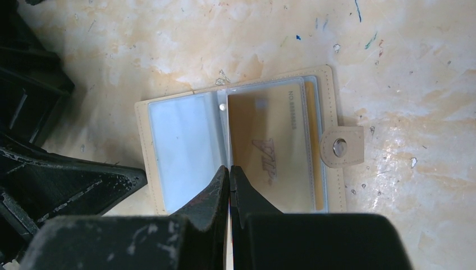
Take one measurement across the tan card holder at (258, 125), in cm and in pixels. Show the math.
True span ≈ 17.7 cm
Edges: (146, 172), (362, 133)
Span in pixels = √((362 − 146)² + (172 − 133)²) = 219 px
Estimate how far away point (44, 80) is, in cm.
21.3
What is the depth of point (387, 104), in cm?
14.8
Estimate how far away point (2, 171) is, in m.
0.161
